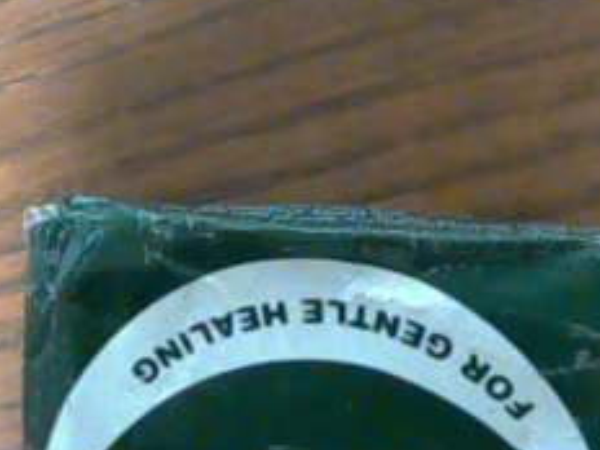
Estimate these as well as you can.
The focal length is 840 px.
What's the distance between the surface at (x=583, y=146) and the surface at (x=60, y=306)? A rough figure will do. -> approximately 0.06 m
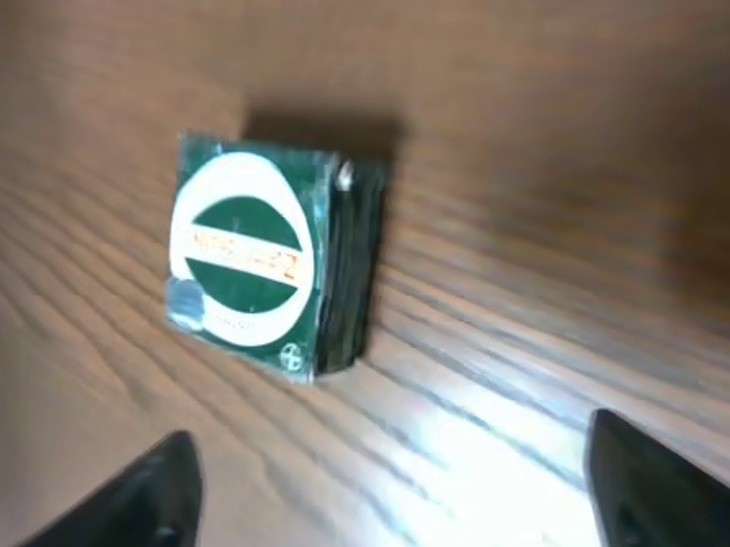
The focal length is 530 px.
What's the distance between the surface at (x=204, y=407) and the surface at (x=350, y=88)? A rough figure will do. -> approximately 0.13 m
